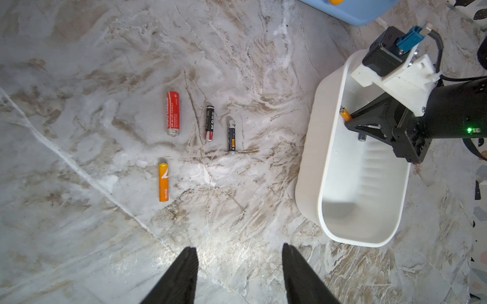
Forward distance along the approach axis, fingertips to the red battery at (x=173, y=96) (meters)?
Still 0.147 meters.
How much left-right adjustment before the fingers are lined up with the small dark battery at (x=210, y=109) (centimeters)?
Best guess: 3.8 centimeters to the left.
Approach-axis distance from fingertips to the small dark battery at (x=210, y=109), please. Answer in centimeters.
15.9 centimeters from the fingertips.
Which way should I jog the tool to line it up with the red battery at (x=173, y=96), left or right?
Left, I think.
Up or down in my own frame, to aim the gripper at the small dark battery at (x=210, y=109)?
Move the gripper up.
